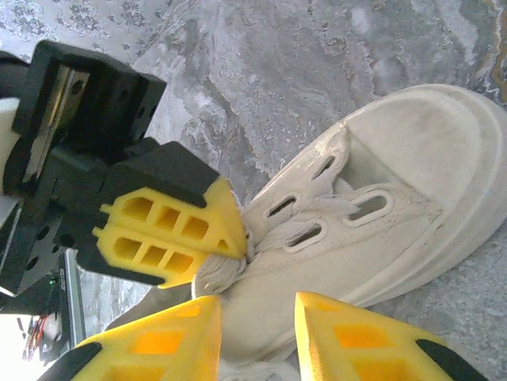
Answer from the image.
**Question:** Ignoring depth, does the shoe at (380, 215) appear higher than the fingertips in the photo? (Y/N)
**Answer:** Y

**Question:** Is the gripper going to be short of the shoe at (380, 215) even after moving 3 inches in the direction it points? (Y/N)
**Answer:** N

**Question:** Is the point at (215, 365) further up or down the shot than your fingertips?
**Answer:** down

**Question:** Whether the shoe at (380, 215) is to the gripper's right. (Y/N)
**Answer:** Y

